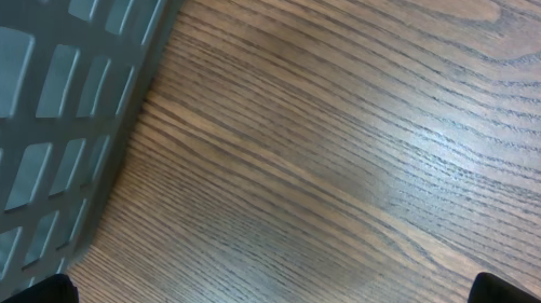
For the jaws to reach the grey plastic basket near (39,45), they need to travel 2.7 inches left, 2.4 inches up and 1.7 inches forward.
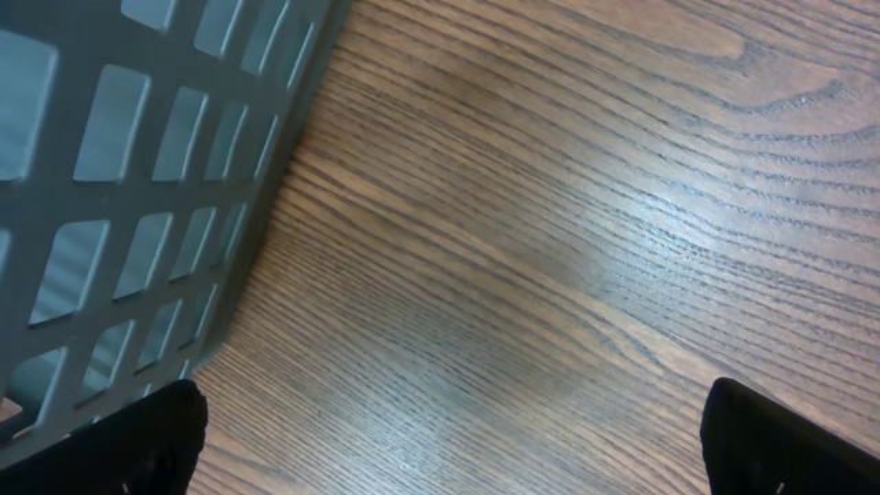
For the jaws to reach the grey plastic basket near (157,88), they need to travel 2.7 inches left, 2.4 inches up and 1.7 inches forward.
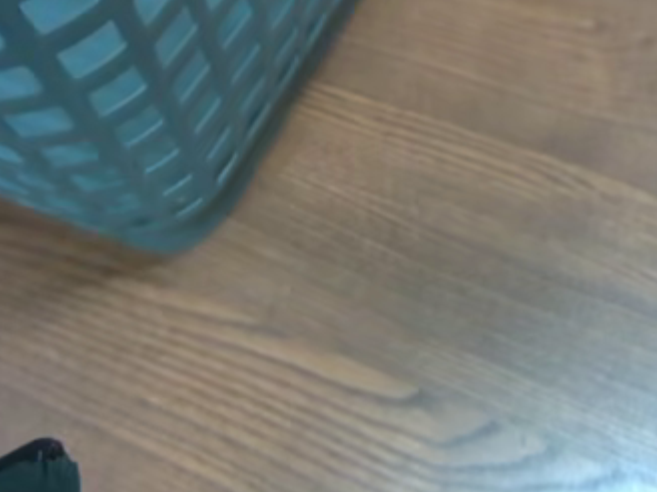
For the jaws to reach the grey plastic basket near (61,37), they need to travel 4.4 inches left, 1.7 inches up and 5.5 inches forward.
